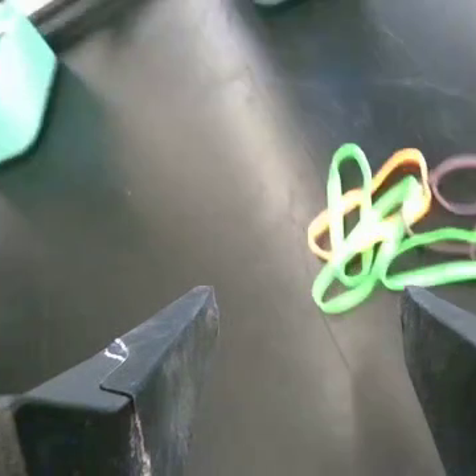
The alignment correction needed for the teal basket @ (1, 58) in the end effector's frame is 24.3 centimetres left and 7.0 centimetres up.
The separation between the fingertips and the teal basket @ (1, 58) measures 38.9 centimetres.
